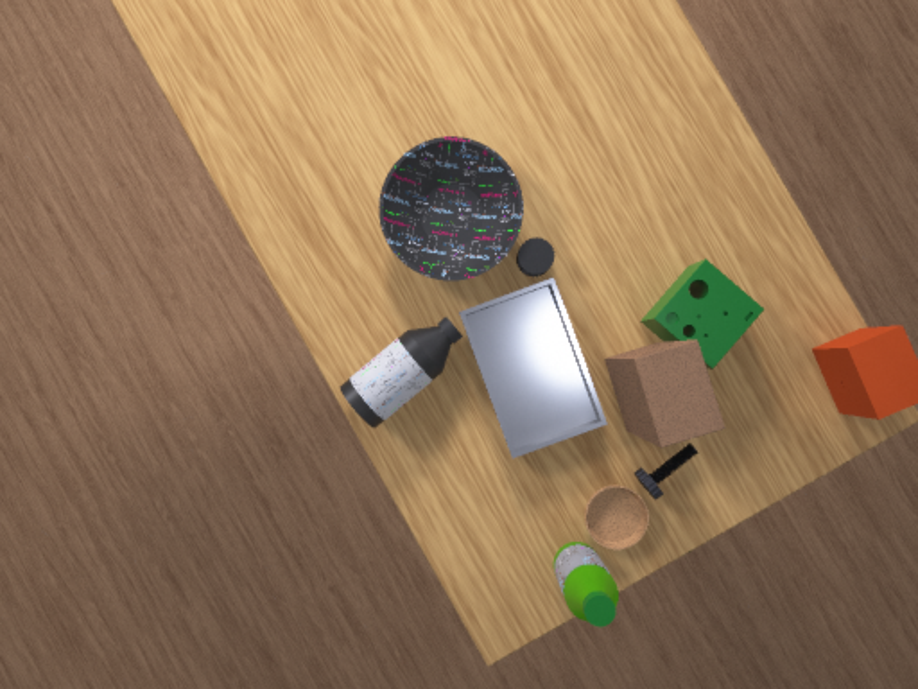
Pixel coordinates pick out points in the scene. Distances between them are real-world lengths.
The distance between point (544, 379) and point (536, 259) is 140 mm.
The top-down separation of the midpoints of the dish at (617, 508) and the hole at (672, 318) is 231 mm.
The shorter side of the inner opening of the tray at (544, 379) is 103 mm.
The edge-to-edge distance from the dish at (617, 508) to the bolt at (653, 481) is 11 mm.
